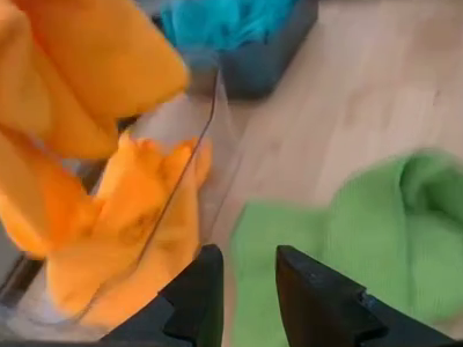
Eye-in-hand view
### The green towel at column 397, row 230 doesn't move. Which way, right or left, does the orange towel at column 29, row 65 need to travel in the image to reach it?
Right

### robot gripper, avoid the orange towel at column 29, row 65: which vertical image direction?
Down

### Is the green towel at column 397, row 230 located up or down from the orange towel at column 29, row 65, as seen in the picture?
Down

